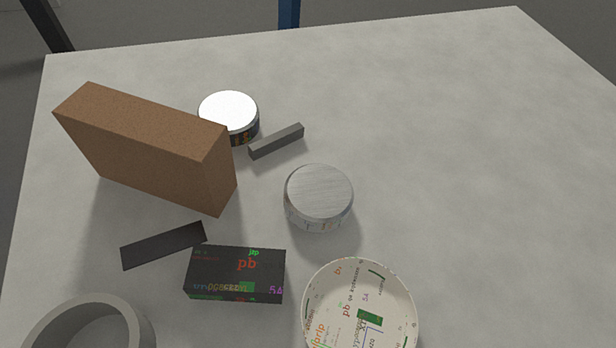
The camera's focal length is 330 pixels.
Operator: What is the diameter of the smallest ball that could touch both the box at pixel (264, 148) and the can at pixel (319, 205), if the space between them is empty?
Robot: 5.9 centimetres
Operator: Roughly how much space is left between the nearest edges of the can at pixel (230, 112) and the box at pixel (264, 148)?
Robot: 1.7 centimetres
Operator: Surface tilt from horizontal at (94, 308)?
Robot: 90 deg
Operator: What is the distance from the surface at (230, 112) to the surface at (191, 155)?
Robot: 16.0 centimetres
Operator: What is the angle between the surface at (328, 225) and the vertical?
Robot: 1 deg
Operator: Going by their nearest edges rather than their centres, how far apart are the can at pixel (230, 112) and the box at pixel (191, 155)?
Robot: 4.6 centimetres
